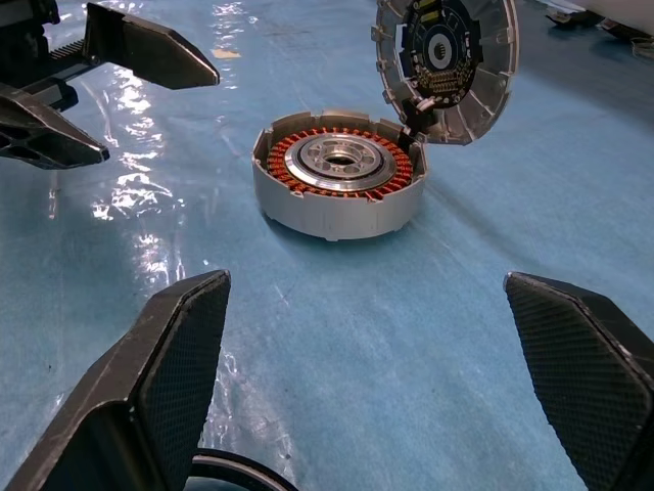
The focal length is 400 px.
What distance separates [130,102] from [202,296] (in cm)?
28.7

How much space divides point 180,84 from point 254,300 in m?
0.12

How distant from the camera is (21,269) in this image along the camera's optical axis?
0.18m

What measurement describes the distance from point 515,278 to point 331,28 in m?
0.47

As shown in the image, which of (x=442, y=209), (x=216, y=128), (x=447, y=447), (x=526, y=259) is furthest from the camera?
(x=216, y=128)

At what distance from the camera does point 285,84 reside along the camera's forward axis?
35.1 centimetres

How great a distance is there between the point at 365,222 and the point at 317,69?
9.81 inches

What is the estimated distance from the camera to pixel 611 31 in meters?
0.52

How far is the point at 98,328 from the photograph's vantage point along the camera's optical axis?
0.534 feet

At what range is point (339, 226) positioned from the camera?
0.633ft

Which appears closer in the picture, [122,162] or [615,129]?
[122,162]

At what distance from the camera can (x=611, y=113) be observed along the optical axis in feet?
1.13

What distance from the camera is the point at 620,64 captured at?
1.439 feet

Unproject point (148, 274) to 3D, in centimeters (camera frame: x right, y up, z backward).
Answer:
(-8.0, -1.1, -18.5)

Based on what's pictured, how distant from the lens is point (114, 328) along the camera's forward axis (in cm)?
16.3

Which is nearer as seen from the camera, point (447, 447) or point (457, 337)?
point (447, 447)

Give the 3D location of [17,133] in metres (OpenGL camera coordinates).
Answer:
(-0.110, 0.042, -0.143)

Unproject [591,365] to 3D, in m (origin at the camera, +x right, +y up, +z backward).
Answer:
(0.047, -0.020, -0.071)

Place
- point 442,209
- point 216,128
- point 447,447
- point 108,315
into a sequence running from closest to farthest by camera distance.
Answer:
point 447,447 → point 108,315 → point 442,209 → point 216,128

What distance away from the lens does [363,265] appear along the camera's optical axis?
0.20 metres

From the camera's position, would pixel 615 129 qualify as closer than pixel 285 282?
No

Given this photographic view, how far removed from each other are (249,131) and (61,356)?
7.40 inches

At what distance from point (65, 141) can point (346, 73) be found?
293 mm
